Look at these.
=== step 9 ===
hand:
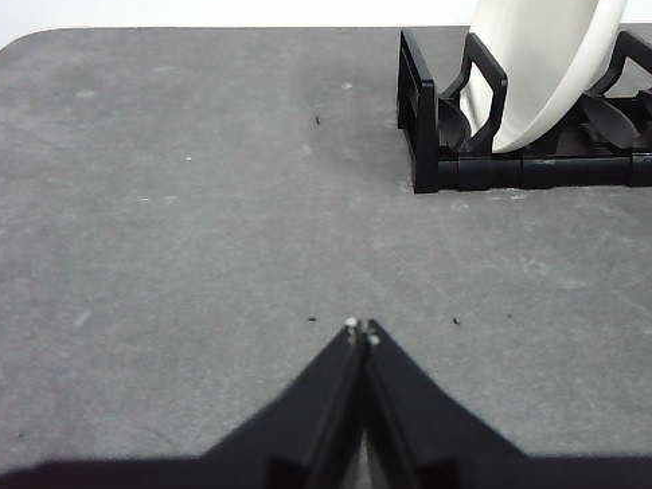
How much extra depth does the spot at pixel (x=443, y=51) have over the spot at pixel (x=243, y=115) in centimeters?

13.1 cm

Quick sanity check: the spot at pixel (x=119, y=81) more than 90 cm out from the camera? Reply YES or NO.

NO

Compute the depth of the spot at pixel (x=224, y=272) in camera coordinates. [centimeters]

34.6 cm

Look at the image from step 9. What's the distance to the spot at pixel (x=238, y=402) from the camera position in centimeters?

27.2 cm

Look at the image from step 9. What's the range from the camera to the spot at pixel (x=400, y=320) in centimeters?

31.0 cm

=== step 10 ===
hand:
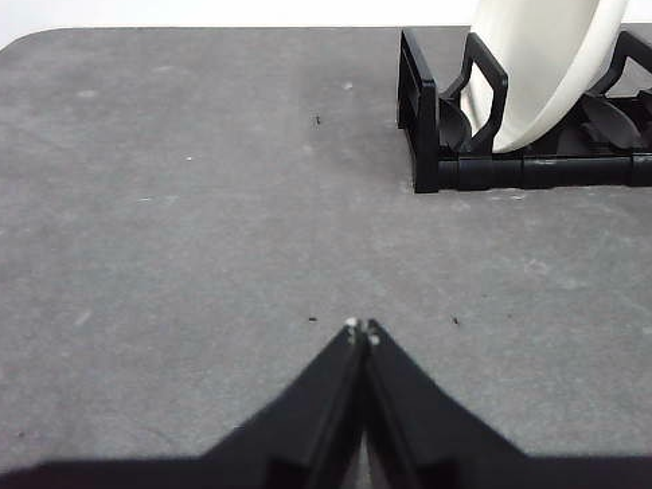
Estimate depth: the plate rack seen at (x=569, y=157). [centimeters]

41.0 cm

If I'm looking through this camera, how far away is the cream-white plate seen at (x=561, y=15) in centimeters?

40.2 cm

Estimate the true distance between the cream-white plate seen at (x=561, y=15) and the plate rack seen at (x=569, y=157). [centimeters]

9.7 cm

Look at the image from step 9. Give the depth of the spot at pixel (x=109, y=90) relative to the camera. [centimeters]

57.1 cm

